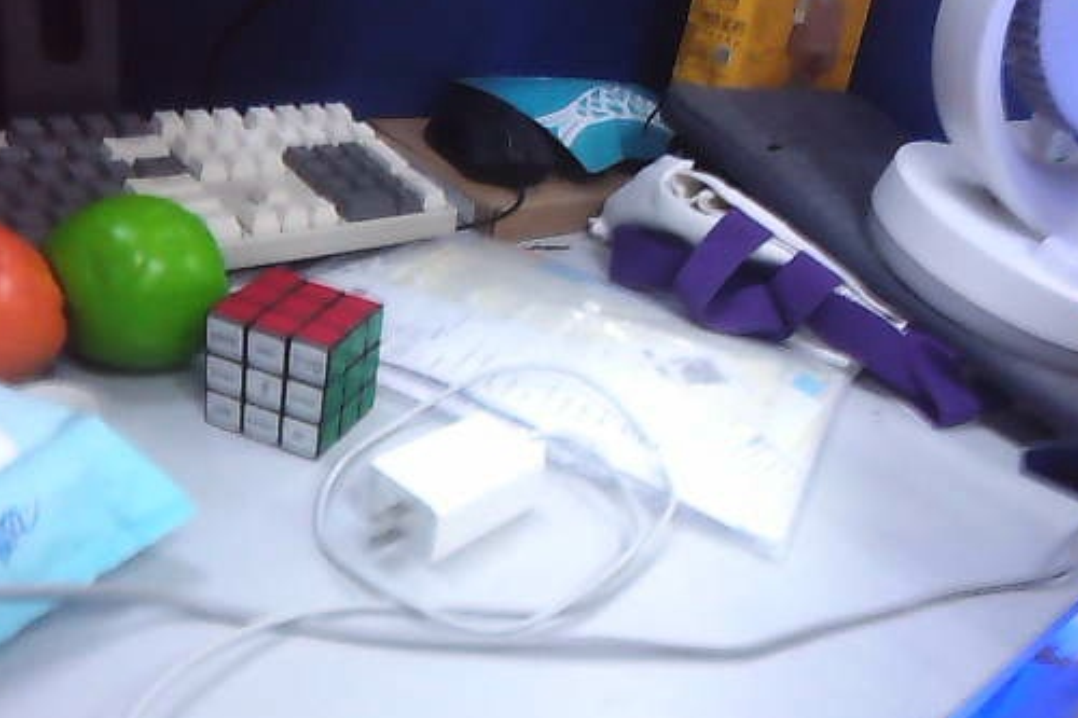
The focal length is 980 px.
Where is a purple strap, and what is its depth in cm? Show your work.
Pixel: (736, 296)
Edges: (637, 226), (974, 395)
Span in the image = sqrt((974 - 637)**2 + (395 - 226)**2) = 377 px
Actual span ~ 25.1 cm
Distance = focal length * actual span / span in the image = 980 * 25.1 / 377 = 65.2 cm
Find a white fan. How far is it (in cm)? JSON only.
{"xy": [1010, 225], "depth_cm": 61.2}
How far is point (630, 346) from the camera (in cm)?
58.2
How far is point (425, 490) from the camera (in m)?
0.397
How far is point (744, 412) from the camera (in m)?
0.545
